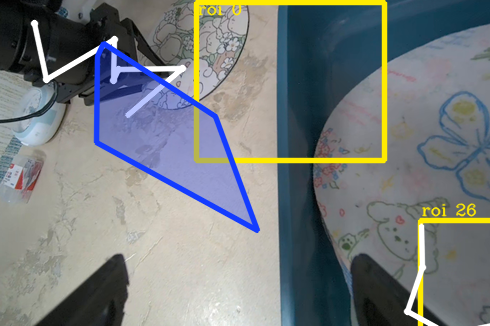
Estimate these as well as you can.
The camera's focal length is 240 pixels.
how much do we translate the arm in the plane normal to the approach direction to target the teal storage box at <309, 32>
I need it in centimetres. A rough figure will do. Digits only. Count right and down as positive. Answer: [6, -7]
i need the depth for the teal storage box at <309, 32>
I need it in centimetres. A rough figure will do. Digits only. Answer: 21
